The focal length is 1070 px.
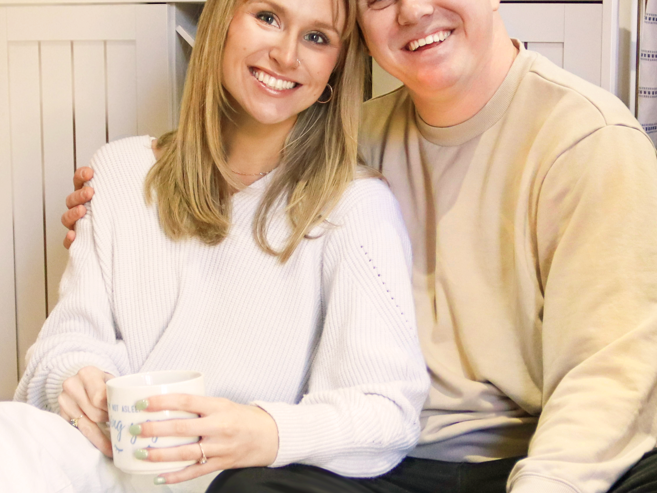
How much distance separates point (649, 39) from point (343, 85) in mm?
520

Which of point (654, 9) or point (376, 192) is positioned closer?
point (376, 192)

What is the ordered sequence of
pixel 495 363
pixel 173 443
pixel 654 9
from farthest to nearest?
pixel 654 9 > pixel 495 363 > pixel 173 443

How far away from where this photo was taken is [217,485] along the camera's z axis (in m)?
1.10

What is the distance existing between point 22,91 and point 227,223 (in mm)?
649

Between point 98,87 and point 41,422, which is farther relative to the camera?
point 98,87

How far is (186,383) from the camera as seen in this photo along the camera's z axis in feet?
3.31

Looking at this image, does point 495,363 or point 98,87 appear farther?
point 98,87

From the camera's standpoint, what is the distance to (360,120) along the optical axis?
53.2 inches

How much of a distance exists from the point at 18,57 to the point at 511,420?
1.02m

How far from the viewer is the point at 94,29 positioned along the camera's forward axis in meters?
1.70

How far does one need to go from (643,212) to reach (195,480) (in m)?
0.58

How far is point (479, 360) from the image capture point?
1.21 meters

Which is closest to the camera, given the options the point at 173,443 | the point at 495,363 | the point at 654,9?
the point at 173,443

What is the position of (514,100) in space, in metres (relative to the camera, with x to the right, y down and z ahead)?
(0.22, -0.17, 1.24)

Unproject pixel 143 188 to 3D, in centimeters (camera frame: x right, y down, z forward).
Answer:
(-23, -7, 133)

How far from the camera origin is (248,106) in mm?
1268

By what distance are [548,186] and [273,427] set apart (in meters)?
0.40

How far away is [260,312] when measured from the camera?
4.08 feet

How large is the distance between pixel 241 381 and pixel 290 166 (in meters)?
0.27

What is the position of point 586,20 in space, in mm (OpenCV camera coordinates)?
(351, -307, 1454)

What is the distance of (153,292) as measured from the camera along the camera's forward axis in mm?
1282

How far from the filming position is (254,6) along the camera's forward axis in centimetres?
126
